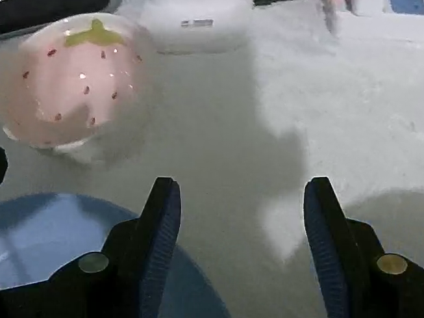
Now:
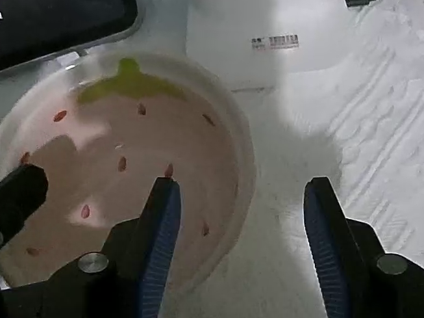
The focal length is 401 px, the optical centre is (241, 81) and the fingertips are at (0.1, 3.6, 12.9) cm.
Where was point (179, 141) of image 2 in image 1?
[124, 76]
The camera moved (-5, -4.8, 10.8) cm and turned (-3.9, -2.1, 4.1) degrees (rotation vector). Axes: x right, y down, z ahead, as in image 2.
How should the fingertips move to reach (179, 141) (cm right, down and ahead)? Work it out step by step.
Same point in image 1: (124, 76)
Lens distortion: small
With the camera's turn undone = (124, 76) rotated by (3.9, 2.1, -4.1) degrees = (138, 57)
Parallax in y = 57 - 141 = -84 px
Pixels from centre = 57 - 81 = -24 px
Depth = (focal length * move down - pixels from centre * move ahead) / parallax = (401 * (-4.8) - (-24) * 10.8) / (-84) = (-1924.8 - (-259.2)) / (-84) = -1665.6 / (-84) = 19.8 cm
Right of the camera = (x - centre x) * depth / focal length = (179 - 241) * 19.8 / 401 = -3.1 cm
Down from the camera = (y - centre y) * depth / focal length = (141 - 81) * 19.8 / 401 = 3.0 cm
Offset = (right, down, depth) - fingertips = (-3.1, 3.0, 19.8) - (0.1, 3.6, 12.9) = (-3.2, -0.6, 6.9) cm
Between the fingers? no
